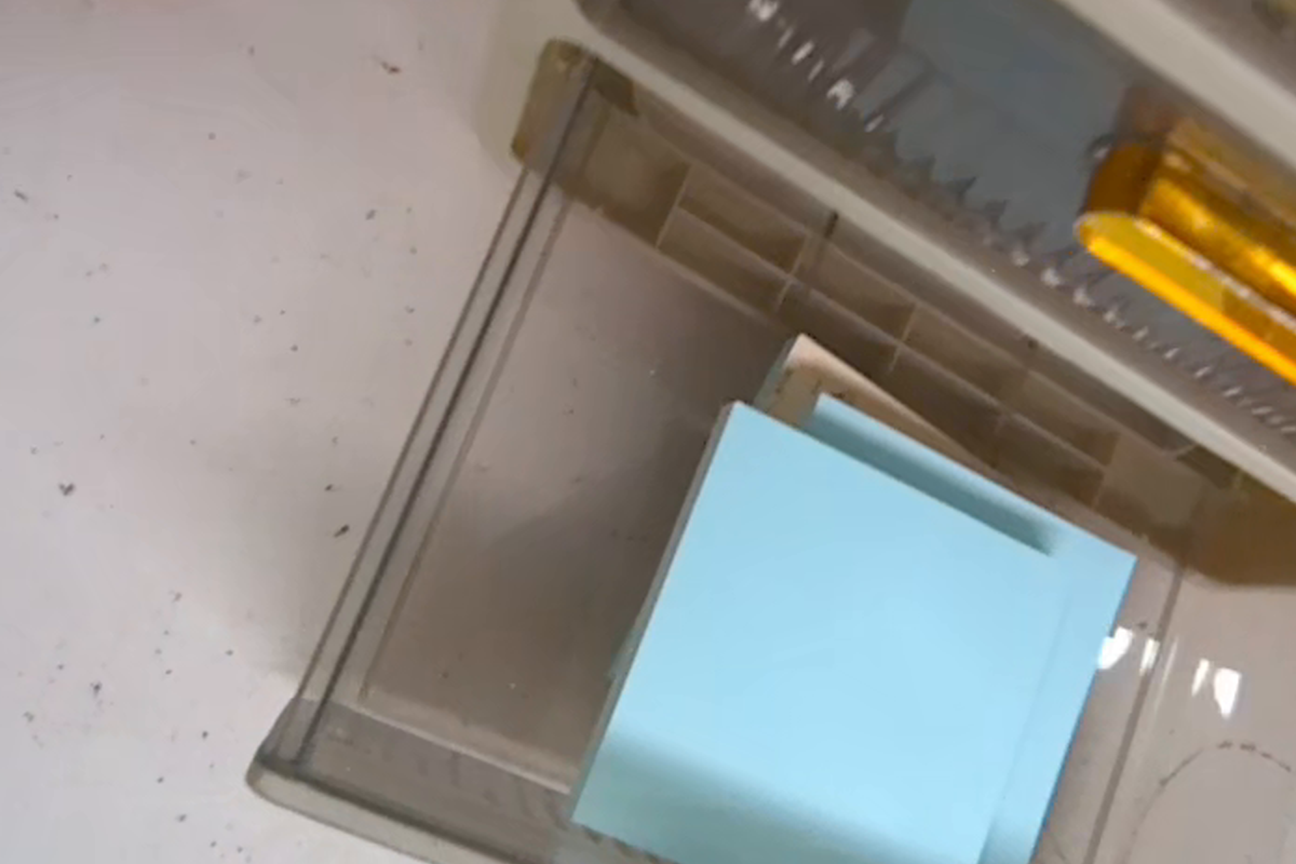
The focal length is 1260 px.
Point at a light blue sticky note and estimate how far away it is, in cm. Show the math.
Position in the image: (842, 641)
Edges: (648, 612), (1013, 756)
Size in pixels = √((1013 - 648)² + (756 - 612)²) = 392 px
Physical size ≈ 7.6 cm
Depth = focal length × physical size / size in pixels = 1260 × 7.6 / 392 = 24.4 cm
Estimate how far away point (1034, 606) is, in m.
0.25
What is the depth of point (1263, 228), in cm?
15.8
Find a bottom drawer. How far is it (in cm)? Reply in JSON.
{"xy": [656, 276], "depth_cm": 28.2}
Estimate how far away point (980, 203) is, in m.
0.19
